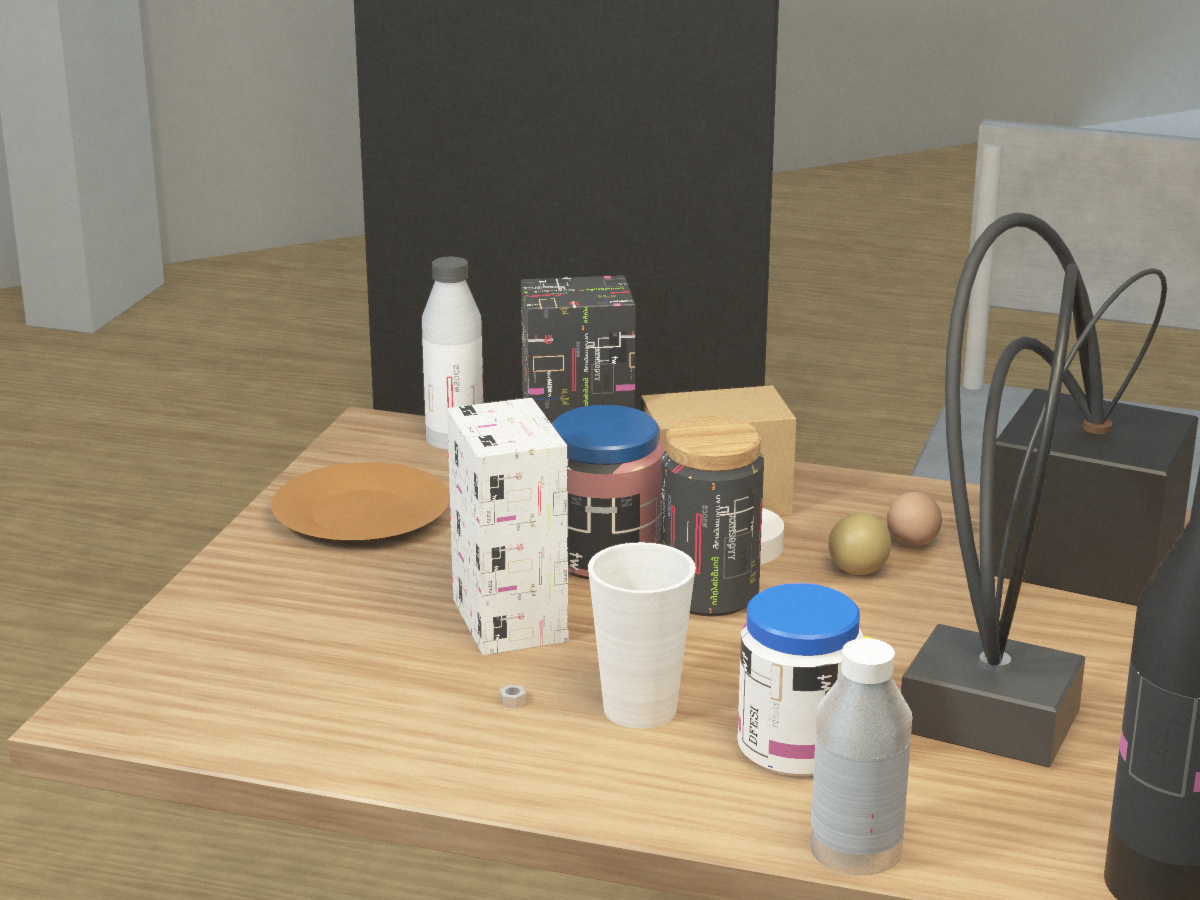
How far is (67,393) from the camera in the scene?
414.8cm

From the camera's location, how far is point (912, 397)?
413.5cm

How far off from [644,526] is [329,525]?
0.866 feet

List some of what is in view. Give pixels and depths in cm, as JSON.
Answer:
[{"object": "jar", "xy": [790, 671], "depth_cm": 129.9}, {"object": "ball", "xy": [914, 519], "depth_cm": 160.5}]

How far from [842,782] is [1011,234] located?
70.92 inches

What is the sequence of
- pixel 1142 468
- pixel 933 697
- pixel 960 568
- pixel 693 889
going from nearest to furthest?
1. pixel 693 889
2. pixel 933 697
3. pixel 1142 468
4. pixel 960 568

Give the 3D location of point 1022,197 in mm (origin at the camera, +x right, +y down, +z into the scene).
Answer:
(583, -349, 2870)

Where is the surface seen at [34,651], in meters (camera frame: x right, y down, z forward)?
(-0.876, 0.312, 3.221)

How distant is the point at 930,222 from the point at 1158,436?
364.7 centimetres

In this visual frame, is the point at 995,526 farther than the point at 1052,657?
Yes

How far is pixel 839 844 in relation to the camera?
1236 millimetres

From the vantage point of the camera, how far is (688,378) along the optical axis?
12.047 feet

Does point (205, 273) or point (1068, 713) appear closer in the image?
point (1068, 713)

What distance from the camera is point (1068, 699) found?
136.0 centimetres

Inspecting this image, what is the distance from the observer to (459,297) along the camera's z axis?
1.749m

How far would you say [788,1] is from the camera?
533.2 cm

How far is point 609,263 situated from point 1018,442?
2.130 meters

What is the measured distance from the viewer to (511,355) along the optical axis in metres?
3.755
